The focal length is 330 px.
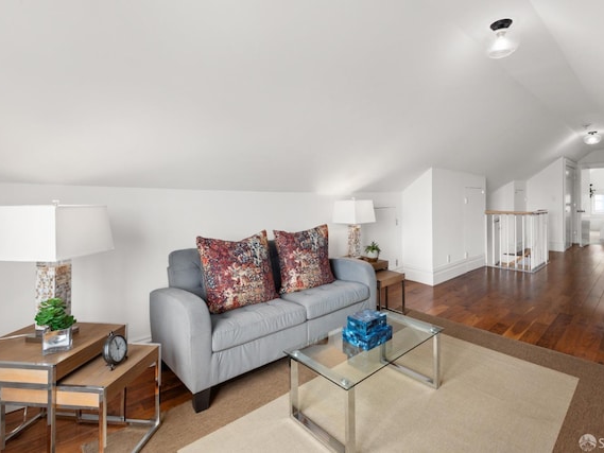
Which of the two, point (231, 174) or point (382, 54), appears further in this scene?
point (231, 174)

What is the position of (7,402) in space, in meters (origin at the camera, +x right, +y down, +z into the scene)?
(-1.34, 0.81, 1.55)

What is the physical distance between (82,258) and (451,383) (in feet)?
8.70

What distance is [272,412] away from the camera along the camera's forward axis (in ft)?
6.30

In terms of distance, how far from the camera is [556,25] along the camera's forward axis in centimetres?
219

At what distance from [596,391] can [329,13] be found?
2784mm

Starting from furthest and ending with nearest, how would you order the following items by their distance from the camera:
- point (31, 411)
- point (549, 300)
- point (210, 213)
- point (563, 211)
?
point (563, 211) → point (549, 300) → point (210, 213) → point (31, 411)

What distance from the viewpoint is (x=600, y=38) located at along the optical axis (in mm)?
2081

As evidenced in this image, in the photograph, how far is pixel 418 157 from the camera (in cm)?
403

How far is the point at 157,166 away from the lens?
244cm

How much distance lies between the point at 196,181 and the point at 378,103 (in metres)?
1.66

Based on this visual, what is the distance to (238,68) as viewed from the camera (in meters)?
1.94

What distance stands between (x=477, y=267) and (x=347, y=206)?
332 cm

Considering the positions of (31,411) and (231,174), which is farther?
(231,174)

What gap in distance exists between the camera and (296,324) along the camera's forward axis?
7.83ft

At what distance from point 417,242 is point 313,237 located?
237 centimetres

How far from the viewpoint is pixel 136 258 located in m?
2.60

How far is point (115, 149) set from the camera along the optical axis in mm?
2130

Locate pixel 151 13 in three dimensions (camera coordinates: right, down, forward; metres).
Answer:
(-0.67, -0.95, 1.49)

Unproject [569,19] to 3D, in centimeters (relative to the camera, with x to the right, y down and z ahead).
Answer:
(168, -130, 202)

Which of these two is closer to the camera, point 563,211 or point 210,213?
point 210,213

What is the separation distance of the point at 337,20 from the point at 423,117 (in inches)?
66.2

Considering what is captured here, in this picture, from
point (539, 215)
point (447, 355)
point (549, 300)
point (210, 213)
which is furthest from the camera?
point (539, 215)
